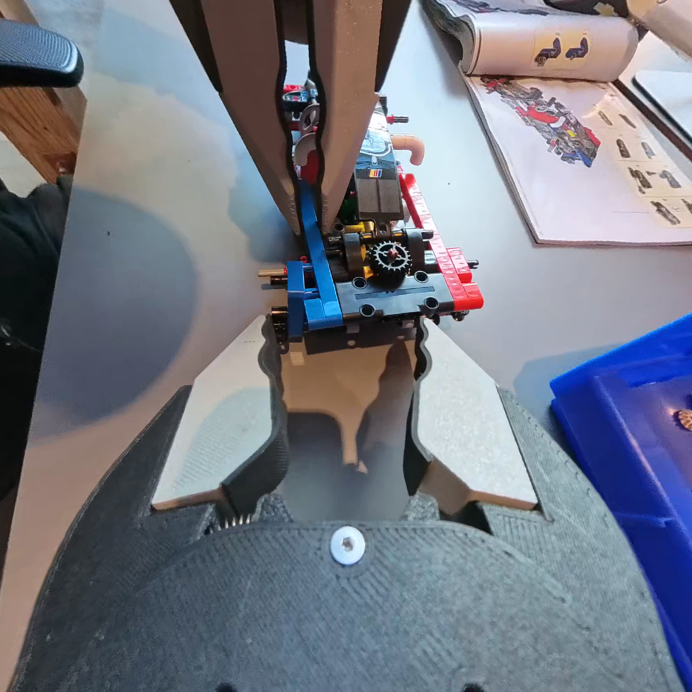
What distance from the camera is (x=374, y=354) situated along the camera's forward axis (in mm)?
179

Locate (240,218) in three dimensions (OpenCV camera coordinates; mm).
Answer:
(-77, -93, 212)

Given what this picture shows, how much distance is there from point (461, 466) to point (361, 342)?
4.71 inches

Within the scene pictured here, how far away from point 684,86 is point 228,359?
64.8cm

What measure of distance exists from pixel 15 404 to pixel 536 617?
1.014 ft

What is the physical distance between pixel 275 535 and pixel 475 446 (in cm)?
5.0

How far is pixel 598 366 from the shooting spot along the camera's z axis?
5.10 inches

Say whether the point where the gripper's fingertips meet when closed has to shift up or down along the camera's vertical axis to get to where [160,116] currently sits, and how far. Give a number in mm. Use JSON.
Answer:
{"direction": "up", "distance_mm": 182}

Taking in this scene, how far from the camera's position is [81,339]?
0.536 feet

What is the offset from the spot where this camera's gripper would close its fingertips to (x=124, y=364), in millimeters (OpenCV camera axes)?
(-122, 24, 8)

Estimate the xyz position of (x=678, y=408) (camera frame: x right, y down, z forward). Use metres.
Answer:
(0.209, 0.039, 0.182)

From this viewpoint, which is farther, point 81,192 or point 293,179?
point 81,192

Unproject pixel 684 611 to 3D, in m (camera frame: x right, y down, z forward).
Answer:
(0.127, 0.099, 0.109)

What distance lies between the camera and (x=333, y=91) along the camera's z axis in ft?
0.381

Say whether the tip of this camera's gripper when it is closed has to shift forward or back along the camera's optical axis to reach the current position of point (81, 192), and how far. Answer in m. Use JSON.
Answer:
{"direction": "forward", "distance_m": 0.053}

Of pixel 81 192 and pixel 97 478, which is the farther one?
pixel 81 192

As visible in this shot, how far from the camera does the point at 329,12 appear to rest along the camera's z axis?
0.102 meters

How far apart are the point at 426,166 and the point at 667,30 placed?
297mm

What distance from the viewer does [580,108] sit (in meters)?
0.318

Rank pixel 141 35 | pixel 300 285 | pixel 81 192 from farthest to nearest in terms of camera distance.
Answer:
pixel 141 35 > pixel 81 192 > pixel 300 285

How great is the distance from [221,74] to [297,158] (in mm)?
60

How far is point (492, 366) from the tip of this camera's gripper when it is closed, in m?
0.102

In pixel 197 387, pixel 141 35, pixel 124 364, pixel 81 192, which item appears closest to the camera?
pixel 197 387

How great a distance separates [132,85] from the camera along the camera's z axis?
0.855 feet

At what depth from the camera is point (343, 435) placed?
15.7cm

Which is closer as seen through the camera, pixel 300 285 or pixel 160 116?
pixel 300 285

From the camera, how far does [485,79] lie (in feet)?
1.074
